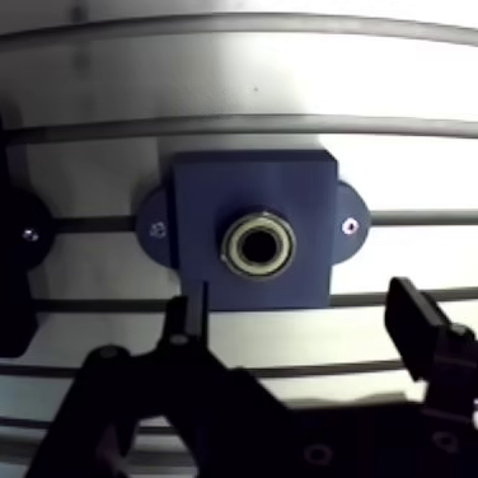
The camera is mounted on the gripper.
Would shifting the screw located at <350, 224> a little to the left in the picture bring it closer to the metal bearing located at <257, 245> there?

yes

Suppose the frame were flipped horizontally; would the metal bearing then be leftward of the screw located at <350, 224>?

no

